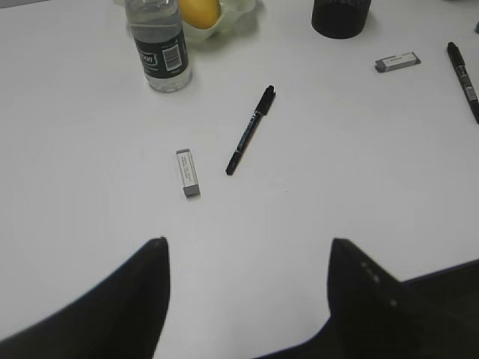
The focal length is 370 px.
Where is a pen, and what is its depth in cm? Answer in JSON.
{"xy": [251, 129], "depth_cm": 41.5}
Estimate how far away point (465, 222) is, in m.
0.354
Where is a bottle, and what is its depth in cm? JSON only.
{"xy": [159, 48], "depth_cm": 40.9}
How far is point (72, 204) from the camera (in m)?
0.370
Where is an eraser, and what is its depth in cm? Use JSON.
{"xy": [188, 172], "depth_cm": 38.0}
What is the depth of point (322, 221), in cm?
35.5
